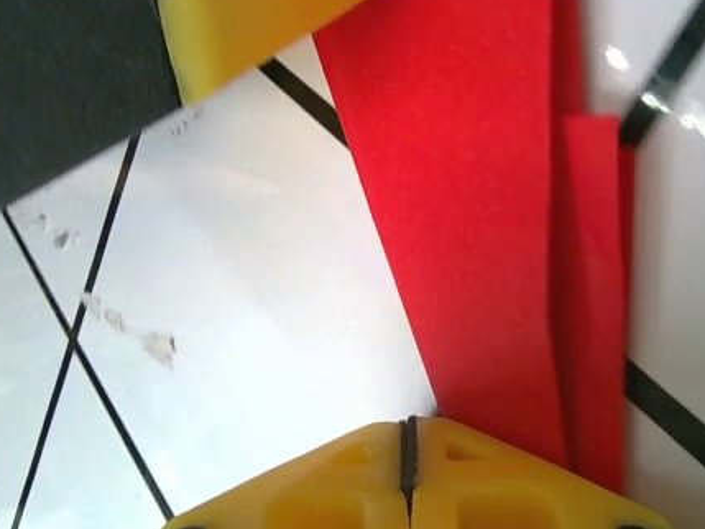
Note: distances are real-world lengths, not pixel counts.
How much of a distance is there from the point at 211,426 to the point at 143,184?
0.056 metres

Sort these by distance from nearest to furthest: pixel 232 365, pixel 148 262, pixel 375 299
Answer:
1. pixel 375 299
2. pixel 232 365
3. pixel 148 262

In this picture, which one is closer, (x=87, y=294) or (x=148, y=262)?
(x=148, y=262)

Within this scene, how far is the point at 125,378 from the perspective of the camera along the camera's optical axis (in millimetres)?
164

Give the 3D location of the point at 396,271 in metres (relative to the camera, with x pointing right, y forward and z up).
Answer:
(0.007, 0.099, -0.001)

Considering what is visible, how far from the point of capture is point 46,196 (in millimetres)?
190

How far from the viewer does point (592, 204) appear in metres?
0.075

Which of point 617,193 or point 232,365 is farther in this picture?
point 232,365

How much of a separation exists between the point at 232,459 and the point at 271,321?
0.033 meters

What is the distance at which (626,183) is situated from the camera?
0.240ft

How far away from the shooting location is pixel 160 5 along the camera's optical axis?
71 millimetres

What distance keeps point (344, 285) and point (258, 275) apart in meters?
0.023

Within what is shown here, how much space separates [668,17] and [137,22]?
0.194 ft

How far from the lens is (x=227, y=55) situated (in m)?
0.075

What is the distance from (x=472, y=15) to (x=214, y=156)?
6.5cm

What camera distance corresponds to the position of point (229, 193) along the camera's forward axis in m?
0.129

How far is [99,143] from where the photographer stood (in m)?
0.076

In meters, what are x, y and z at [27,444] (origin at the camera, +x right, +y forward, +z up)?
(-0.101, 0.212, -0.056)

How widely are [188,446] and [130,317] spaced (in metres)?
0.035

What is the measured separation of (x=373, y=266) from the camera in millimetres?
103

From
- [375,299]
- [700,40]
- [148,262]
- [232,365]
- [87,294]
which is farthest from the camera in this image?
[87,294]

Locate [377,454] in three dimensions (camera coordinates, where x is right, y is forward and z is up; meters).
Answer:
(0.003, 0.081, -0.023)

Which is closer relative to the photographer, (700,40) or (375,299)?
(700,40)
